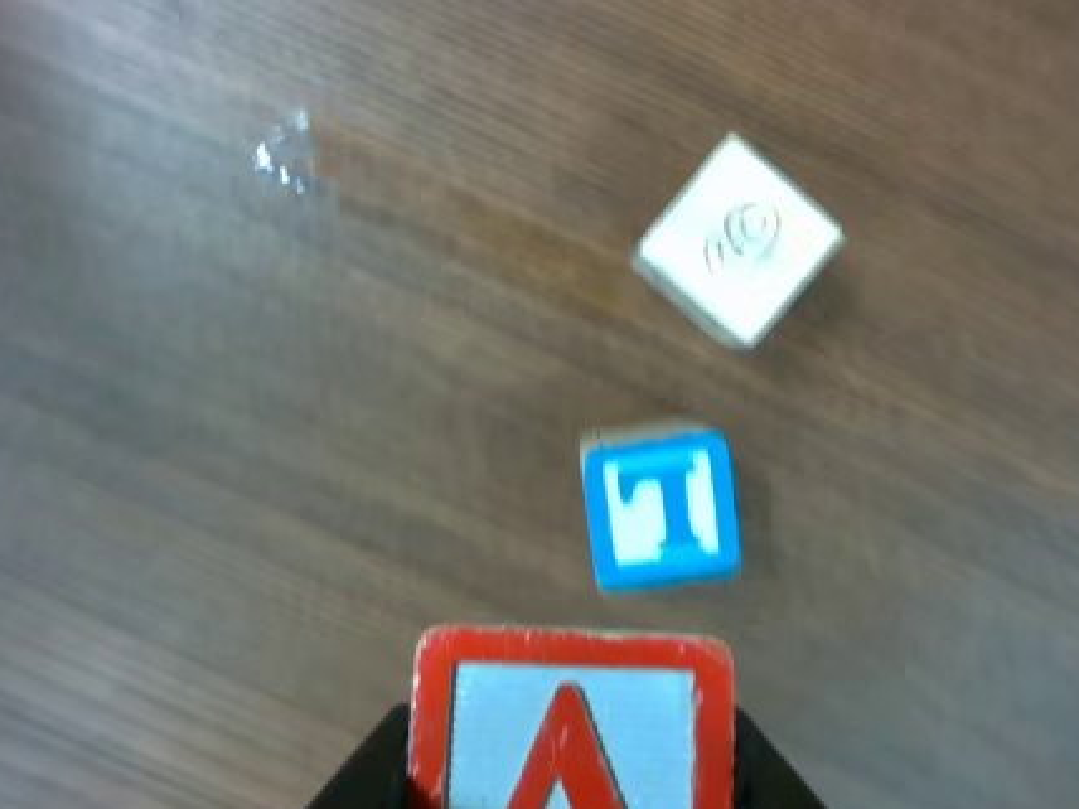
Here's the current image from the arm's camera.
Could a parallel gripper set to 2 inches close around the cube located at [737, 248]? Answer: yes
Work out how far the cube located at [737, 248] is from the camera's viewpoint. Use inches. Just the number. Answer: 6.4
